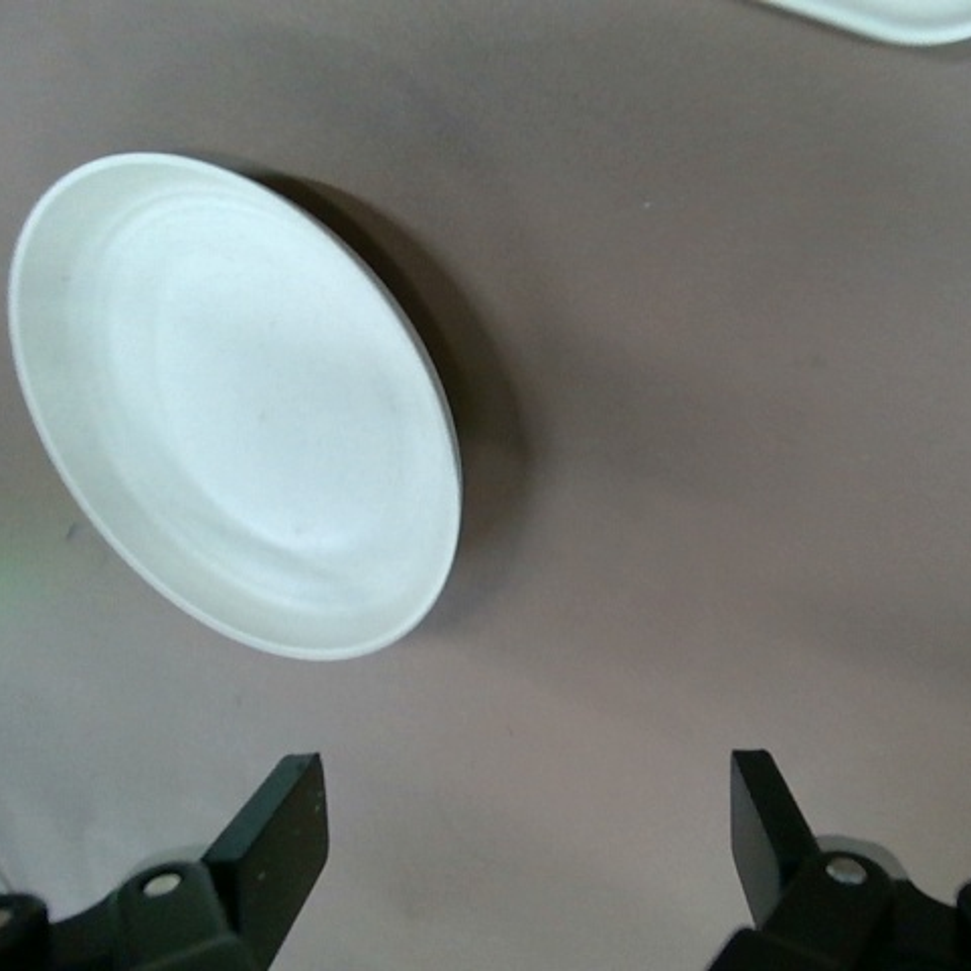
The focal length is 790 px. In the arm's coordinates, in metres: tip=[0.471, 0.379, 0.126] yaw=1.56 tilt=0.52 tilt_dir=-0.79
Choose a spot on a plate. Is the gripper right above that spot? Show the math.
Plate: pixel (235, 395)
Where the gripper would land: (678, 510)
Gap right in the image ~ -0.179 m
Gap up in the image ~ 0.020 m
Image right, in the arm's axes = (cos(yaw), sin(yaw)) = (cos(1.56), sin(1.56)) = (0.011, 1.000)
Image up, in the arm's axes = (-sin(yaw), cos(yaw)) = (-1.000, 0.011)
Move = gap right * image right + gap up * image up = -0.179 * (0.011, 1.000) + 0.020 * (-1.000, 0.011) = (-0.022, -0.179) m
New position = tip + move = (0.471, 0.379) + (-0.022, -0.179) = (0.449, 0.200) m
Length of the move = sqrt((-0.022)**2 + (-0.179)**2) = 0.180 m
Lined up (within 0.02 m)? 0.180 >= 0.02, so no
